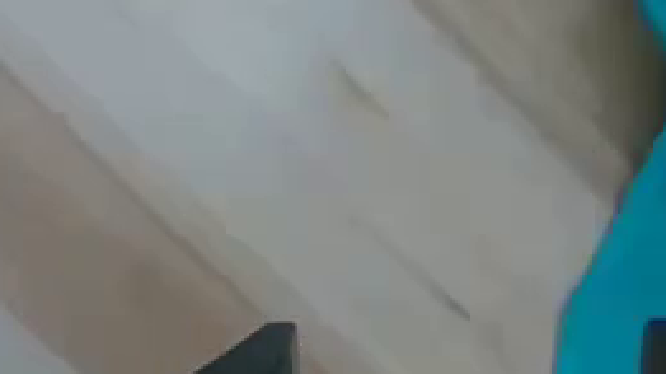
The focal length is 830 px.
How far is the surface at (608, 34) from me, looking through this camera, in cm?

19.8

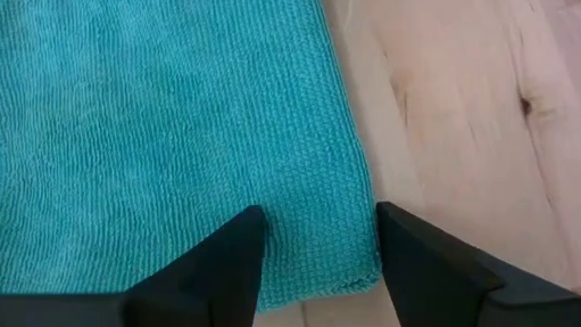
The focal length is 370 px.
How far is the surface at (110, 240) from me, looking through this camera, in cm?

12.0

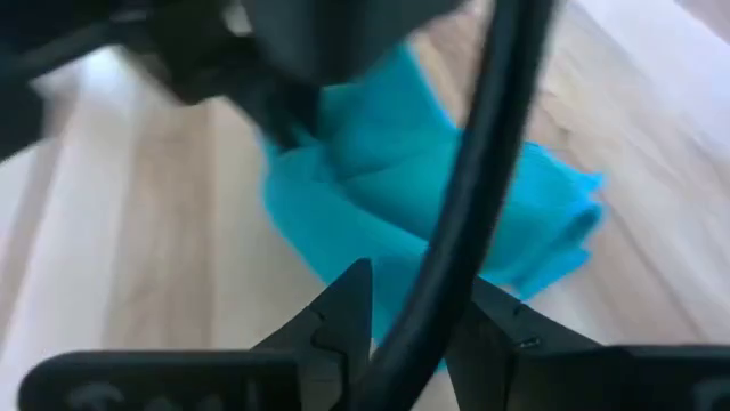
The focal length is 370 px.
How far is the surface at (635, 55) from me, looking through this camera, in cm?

23.3

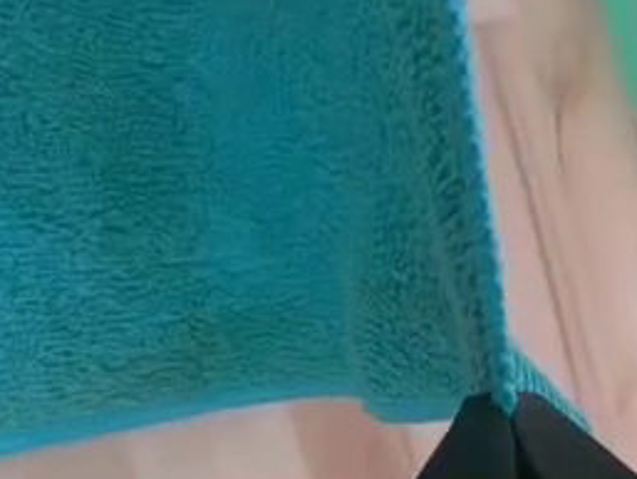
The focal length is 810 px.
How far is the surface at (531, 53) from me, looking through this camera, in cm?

28.6

